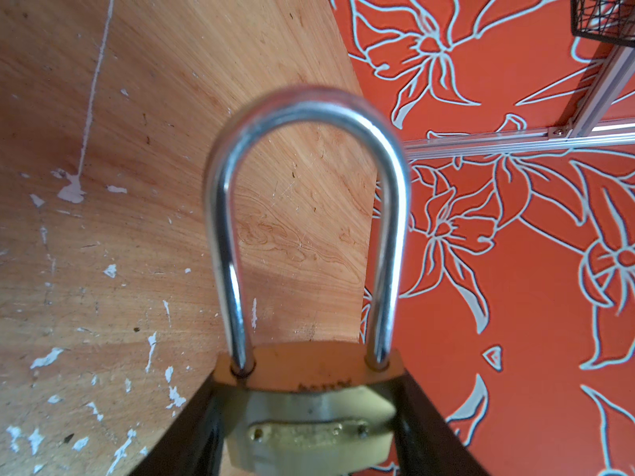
From the lens, the surface at (543, 291) is about 54 cm away.
The surface at (272, 385) lies at roughly 8 cm from the camera.
The nearer to the camera, of the surface at (182, 434) and the surface at (123, 27), is the surface at (182, 434).
The segment joining the surface at (182, 434) and the surface at (466, 99) has a length of 67 cm.
The distance between the camera and the surface at (466, 99) comes out to 55 cm.
Measured point to point, the surface at (272, 385) and the surface at (423, 150) are 73 cm apart.
In camera coordinates, the surface at (279, 449) has a depth of 8 cm.
The estimated depth of the surface at (423, 150) from the camera is 70 cm.
